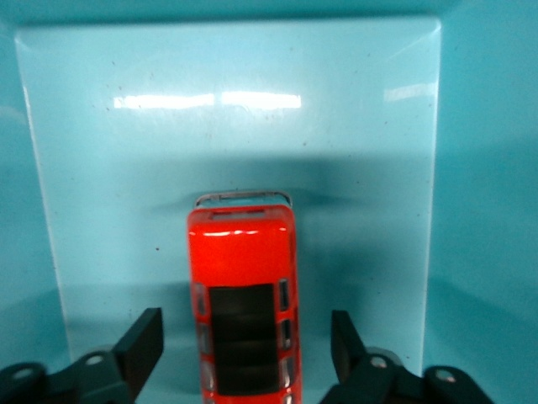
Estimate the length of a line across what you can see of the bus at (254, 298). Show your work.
Physical size ≈ 4.6 cm
Opposite edges: (191, 301), (297, 297)
Apparent size = √((297 − 191)² + (301 − 297)²) = 106 px
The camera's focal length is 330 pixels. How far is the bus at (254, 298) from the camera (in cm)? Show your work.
Depth = focal length × physical size / apparent size = 330 × 4.6 / 106 = 14.3 cm
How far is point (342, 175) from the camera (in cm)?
18.0
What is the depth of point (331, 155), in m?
0.18
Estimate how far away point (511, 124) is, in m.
0.13
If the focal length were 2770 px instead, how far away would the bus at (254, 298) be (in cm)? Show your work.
Depth = focal length × physical size / apparent size = 2770 × 4.6 / 106 = 120.2 cm
